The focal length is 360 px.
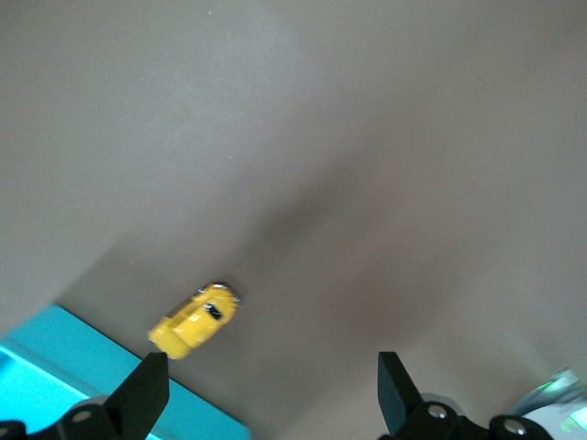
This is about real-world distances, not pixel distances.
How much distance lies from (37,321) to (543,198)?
605mm

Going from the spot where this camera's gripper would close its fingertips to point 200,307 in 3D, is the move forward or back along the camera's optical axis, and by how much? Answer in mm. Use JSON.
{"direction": "forward", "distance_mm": 234}

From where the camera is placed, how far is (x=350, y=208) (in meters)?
0.427

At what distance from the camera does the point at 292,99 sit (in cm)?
38.8

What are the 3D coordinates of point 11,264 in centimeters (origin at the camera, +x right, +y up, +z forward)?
(-31.0, -4.4, 38.4)

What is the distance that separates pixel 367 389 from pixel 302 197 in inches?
11.37

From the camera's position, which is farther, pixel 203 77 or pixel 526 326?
pixel 526 326

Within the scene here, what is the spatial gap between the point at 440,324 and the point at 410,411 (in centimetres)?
41.8

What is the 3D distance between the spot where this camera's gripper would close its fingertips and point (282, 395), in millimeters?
355

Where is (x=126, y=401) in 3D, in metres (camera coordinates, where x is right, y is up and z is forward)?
(-0.055, -0.058, 0.114)

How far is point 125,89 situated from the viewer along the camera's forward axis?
0.360 metres

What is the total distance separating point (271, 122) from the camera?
0.390m

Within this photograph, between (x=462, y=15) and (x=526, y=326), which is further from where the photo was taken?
(x=526, y=326)

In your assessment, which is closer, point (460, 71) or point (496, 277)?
point (460, 71)

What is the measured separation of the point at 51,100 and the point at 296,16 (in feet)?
0.862

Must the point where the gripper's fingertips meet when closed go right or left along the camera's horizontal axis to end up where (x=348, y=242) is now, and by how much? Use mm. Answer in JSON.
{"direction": "right", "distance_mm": 74}

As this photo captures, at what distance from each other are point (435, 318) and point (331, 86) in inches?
13.07

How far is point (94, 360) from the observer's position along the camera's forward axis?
1.192 feet

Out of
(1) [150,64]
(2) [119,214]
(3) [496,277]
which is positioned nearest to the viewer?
(1) [150,64]

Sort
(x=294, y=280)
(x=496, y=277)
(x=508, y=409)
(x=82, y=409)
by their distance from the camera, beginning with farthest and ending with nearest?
(x=508, y=409)
(x=496, y=277)
(x=294, y=280)
(x=82, y=409)

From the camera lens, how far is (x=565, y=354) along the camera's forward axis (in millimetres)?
535

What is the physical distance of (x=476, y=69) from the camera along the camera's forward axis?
0.410m

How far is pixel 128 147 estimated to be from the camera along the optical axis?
374 mm

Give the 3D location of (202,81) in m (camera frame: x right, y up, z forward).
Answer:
(-0.098, 0.149, 0.370)

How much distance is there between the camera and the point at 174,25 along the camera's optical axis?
0.353 meters

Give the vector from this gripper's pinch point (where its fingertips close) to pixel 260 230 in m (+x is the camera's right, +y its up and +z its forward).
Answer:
(-0.031, 0.055, 0.253)

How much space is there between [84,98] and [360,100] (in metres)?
0.290
